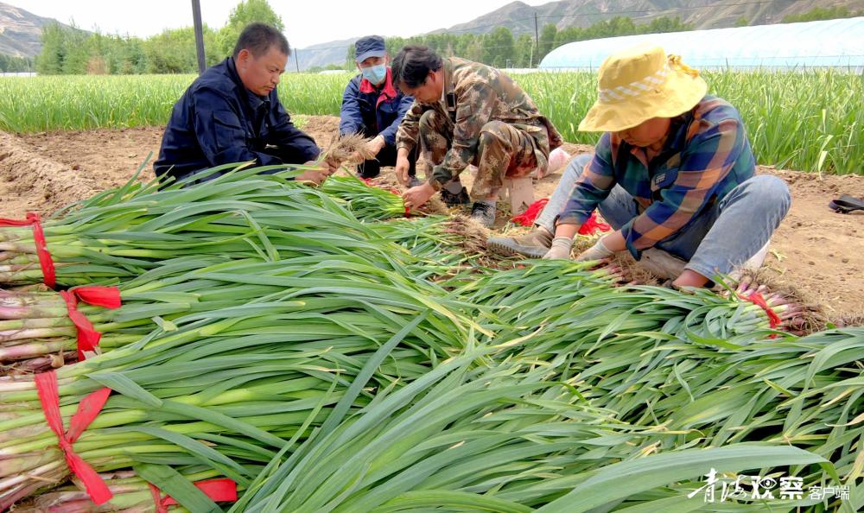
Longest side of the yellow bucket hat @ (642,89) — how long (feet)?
Approximately 1.1 feet

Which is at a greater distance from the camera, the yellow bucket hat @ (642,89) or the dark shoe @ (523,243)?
The dark shoe

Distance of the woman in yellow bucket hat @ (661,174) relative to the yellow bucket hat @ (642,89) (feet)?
Approximately 1.0 feet

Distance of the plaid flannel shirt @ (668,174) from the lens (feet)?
Approximately 6.4 feet

